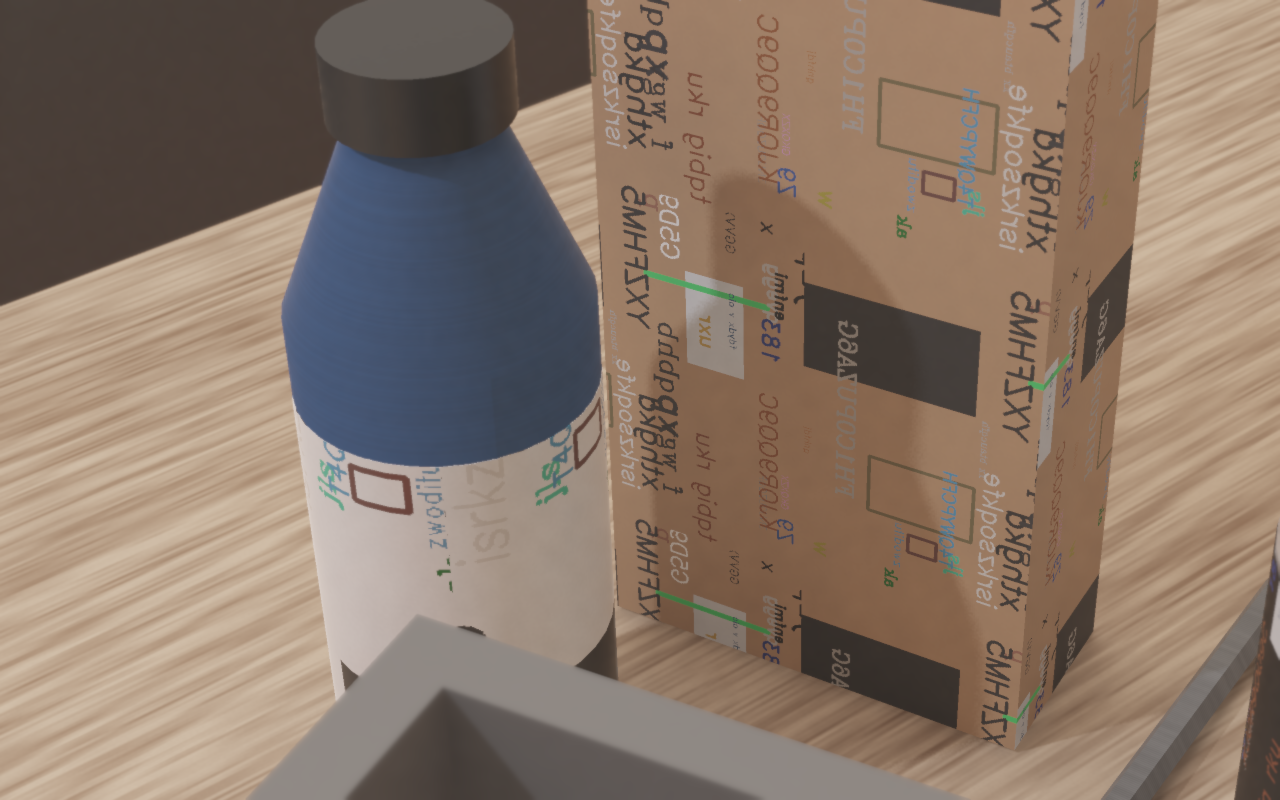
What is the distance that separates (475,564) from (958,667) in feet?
0.351

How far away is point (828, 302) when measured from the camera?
0.405m

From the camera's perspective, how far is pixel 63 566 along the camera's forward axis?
494 mm

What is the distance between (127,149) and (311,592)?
265mm

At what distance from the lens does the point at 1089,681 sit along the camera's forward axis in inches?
17.87

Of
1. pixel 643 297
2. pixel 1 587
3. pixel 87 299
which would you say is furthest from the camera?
pixel 87 299

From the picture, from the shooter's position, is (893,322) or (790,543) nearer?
(893,322)

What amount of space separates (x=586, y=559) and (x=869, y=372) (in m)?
0.062

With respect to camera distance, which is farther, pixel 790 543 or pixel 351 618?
pixel 790 543

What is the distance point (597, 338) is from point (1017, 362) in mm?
72

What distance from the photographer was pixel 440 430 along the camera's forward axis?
36.0 centimetres

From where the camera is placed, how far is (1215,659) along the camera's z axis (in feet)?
1.467

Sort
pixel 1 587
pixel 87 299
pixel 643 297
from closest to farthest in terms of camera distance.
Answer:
pixel 643 297 < pixel 1 587 < pixel 87 299

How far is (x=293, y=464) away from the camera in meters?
0.522

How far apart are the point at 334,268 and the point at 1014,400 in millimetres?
119

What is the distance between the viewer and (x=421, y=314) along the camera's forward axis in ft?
1.157

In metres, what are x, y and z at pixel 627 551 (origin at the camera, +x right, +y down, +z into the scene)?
(-0.003, 0.031, 0.466)

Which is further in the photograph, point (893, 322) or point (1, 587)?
point (1, 587)

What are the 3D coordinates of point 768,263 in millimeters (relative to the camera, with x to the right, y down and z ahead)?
(23, -24, 408)

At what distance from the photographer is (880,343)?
0.404m

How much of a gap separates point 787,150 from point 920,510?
7.2 cm

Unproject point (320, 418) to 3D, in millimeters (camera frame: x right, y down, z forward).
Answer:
(-51, 3, 368)

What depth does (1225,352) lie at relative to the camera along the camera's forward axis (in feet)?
1.792
